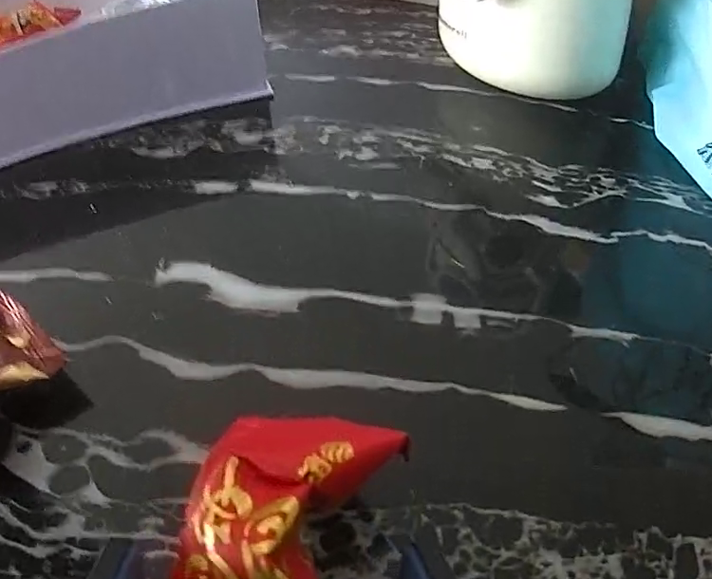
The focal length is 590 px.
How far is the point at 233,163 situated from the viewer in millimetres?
232

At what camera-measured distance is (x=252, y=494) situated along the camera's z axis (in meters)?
0.101

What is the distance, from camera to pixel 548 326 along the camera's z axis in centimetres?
17.4

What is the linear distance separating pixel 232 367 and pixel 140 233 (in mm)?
74

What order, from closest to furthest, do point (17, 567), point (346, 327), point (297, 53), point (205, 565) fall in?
1. point (205, 565)
2. point (17, 567)
3. point (346, 327)
4. point (297, 53)

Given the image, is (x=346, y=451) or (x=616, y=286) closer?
(x=346, y=451)

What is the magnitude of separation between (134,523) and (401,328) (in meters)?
0.093

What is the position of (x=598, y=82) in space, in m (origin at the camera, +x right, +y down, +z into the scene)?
(0.122, -0.106, 0.261)

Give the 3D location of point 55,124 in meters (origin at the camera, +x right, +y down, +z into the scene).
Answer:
(-0.138, -0.084, 0.244)

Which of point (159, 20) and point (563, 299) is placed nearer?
point (563, 299)

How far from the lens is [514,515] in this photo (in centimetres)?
13.2

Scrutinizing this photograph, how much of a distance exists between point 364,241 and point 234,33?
0.414ft

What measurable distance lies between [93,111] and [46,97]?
0.024 m

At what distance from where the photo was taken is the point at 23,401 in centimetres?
15.2

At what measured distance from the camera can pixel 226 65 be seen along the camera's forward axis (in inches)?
10.11

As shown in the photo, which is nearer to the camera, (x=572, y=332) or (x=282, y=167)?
(x=572, y=332)

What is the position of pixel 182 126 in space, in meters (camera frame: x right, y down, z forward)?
(-0.077, -0.078, 0.256)

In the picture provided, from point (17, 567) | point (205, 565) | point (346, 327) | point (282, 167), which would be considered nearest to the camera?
point (205, 565)

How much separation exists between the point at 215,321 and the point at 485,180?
12.0cm

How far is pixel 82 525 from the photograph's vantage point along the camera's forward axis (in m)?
0.126

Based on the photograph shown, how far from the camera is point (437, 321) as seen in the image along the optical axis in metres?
0.174

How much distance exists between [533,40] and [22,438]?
0.258 m

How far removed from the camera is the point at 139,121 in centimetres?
26.0
